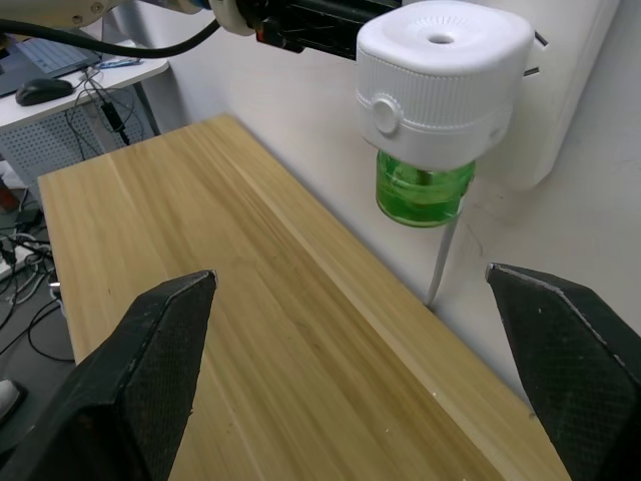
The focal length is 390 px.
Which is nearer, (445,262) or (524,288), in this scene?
(524,288)

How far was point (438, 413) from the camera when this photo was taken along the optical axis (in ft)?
1.02

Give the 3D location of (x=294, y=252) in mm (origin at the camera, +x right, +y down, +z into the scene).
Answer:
(-30, 11, 433)

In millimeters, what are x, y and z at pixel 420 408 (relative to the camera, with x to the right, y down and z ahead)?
(79, 133, 315)

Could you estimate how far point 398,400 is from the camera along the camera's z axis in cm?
32.0

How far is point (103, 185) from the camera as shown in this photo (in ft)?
1.72

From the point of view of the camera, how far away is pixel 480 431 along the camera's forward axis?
0.30 m

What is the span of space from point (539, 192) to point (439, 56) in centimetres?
12.3

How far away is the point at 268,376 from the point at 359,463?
9.9 cm

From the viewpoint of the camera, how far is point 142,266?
42.4cm

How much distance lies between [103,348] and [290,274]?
34.7 cm

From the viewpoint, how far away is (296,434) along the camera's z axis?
304 mm

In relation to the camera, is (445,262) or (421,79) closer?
(421,79)

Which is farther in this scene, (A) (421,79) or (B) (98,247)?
(B) (98,247)

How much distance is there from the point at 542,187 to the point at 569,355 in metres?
0.16

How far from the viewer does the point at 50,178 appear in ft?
1.78

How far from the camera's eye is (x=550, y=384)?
0.08 meters
